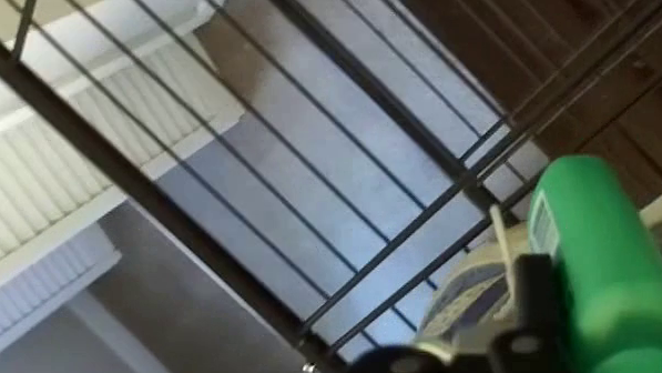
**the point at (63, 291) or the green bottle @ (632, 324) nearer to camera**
The green bottle @ (632, 324).

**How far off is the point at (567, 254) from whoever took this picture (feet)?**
0.5 feet.

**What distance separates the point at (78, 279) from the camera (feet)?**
9.8 feet.

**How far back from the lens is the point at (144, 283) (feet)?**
9.8 feet.

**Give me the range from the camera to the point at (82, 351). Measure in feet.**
10.2 feet.

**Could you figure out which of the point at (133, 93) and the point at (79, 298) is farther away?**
The point at (79, 298).

